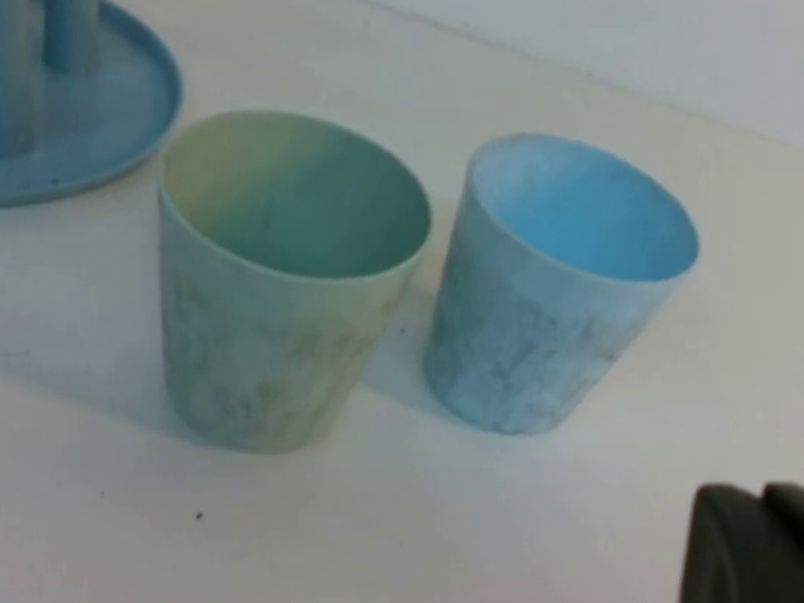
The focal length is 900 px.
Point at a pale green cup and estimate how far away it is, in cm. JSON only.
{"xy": [284, 275], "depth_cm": 22.4}
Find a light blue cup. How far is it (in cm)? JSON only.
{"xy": [562, 282], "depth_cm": 26.1}
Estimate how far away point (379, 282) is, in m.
0.235
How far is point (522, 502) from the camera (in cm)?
30.7
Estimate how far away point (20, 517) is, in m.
0.254
